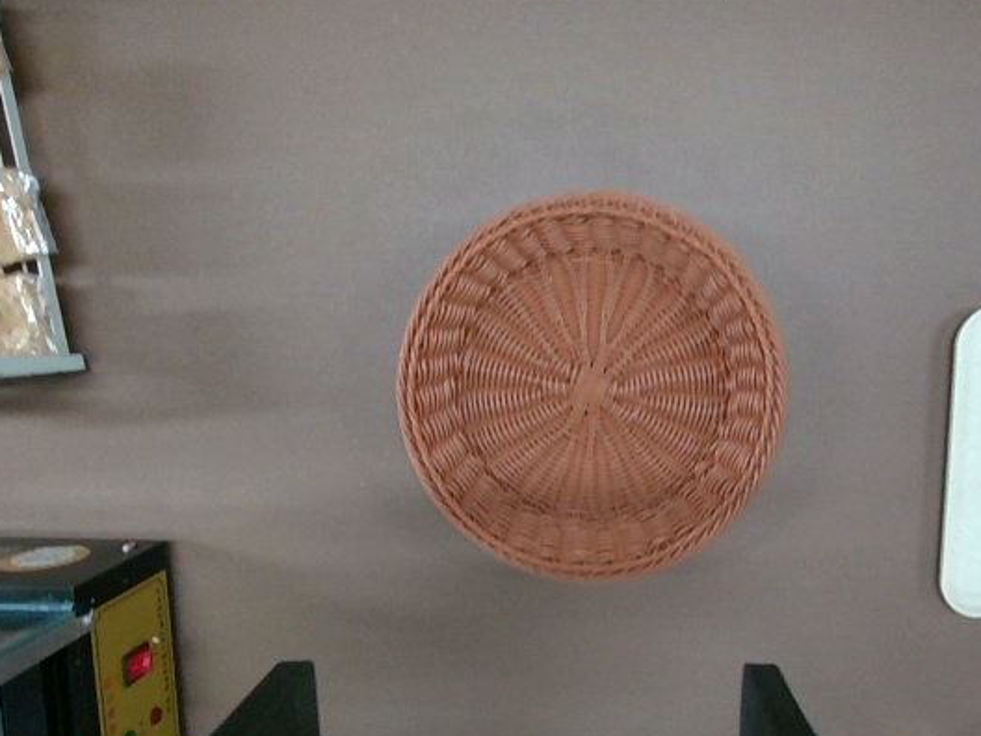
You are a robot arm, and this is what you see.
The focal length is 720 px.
Robot, how far forward along the gripper's axis is the basket near (593, 385) from your fingertips?
approximately 43.3 centimetres

Which side of the fingers is the basket near (593, 385) on, and how far over?
1.9 centimetres to the right

